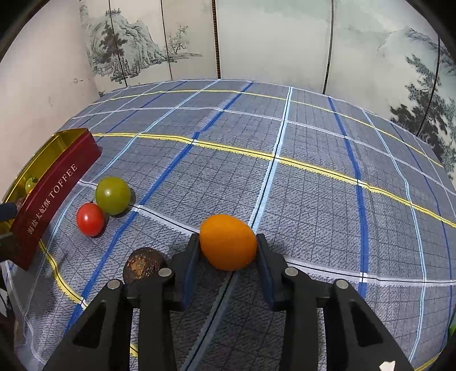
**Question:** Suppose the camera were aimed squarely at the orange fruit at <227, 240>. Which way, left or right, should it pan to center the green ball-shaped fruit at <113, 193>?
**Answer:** left

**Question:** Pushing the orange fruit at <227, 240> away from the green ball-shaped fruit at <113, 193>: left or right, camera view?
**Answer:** right

